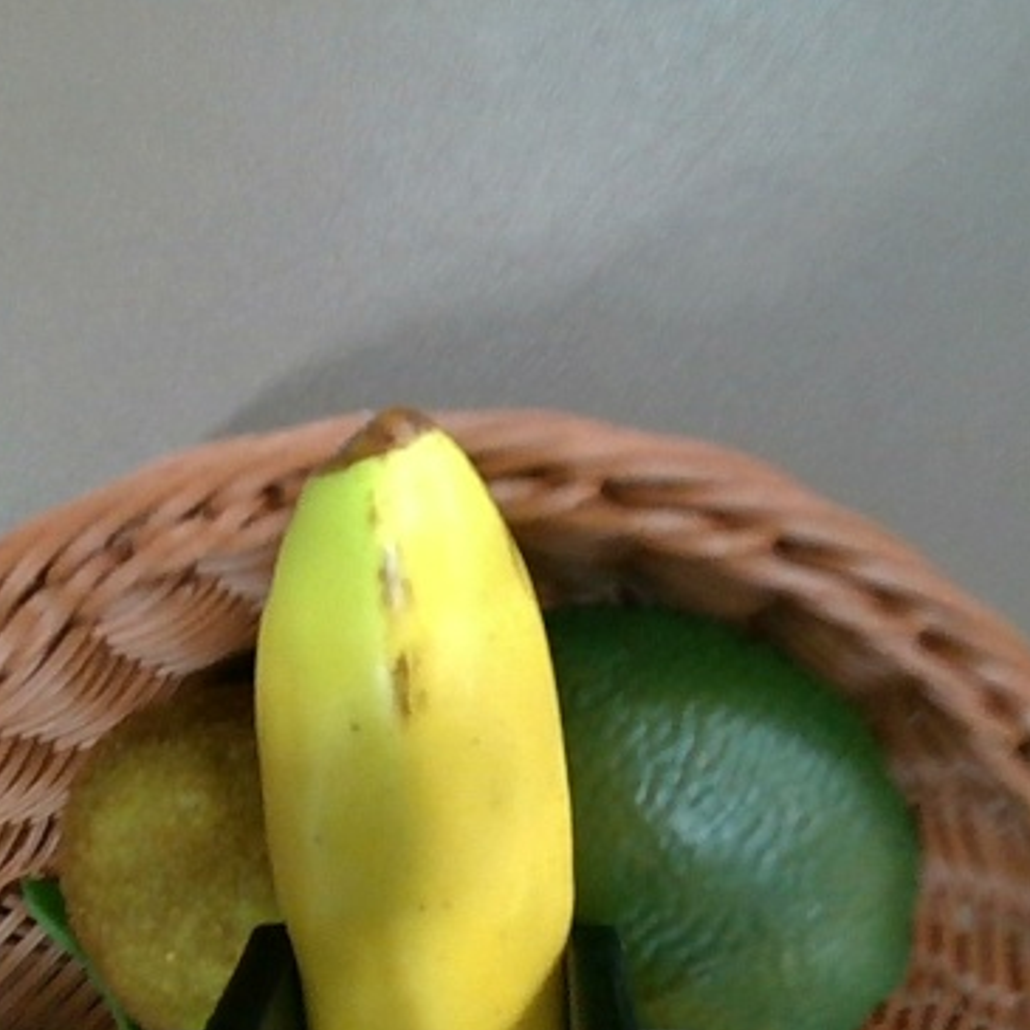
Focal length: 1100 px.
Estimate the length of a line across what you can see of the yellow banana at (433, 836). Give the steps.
True span: about 3.7 cm
Opposite edges: (270, 853), (570, 823)
Span in pixels = sqrt((570 - 270)^2 + (853 - 823)^2) = 301 px
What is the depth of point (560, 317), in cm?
21.7
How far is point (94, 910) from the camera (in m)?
0.17
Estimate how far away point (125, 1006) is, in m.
0.18
